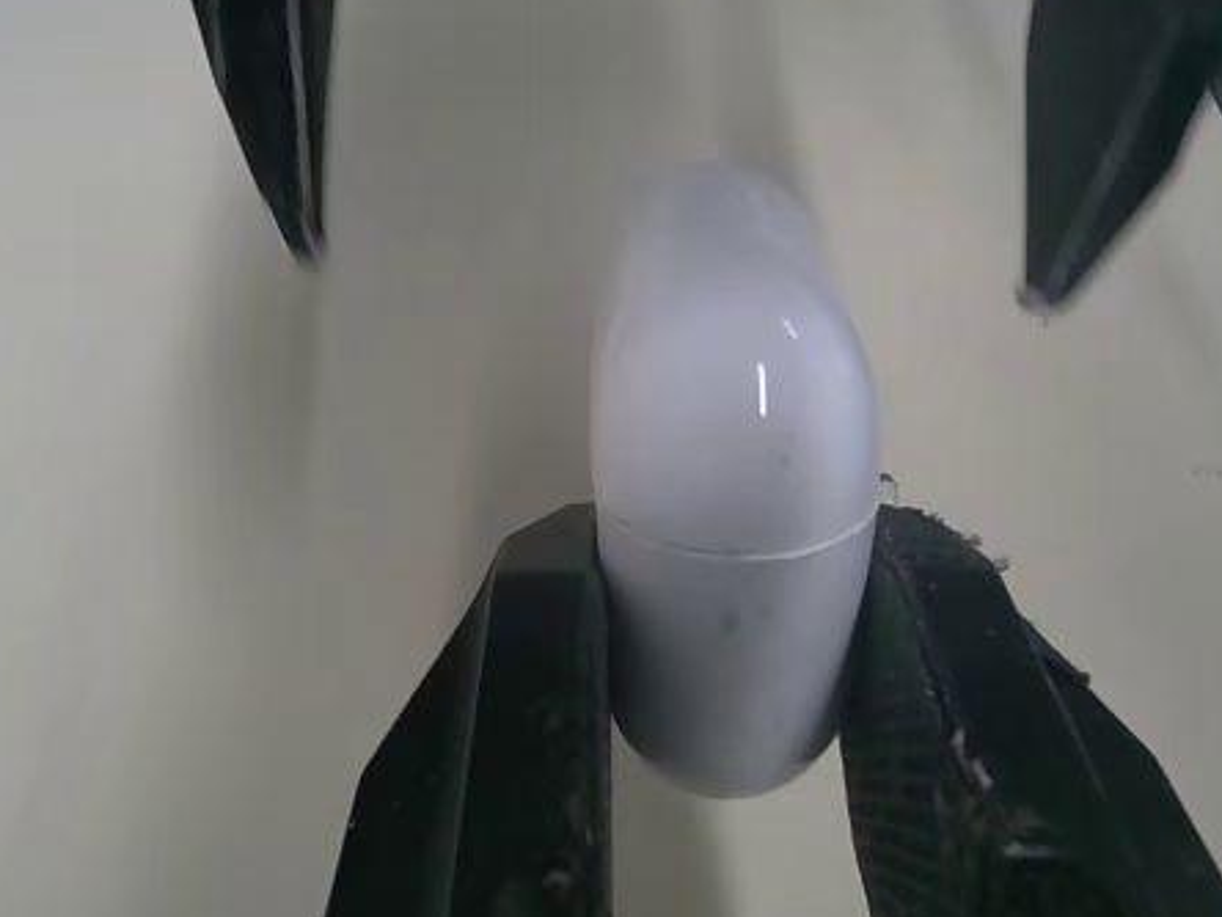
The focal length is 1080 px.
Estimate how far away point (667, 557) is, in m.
0.072
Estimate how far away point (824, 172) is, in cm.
20.9
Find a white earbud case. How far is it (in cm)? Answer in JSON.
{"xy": [736, 505], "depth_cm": 6.9}
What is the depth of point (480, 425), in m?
0.169
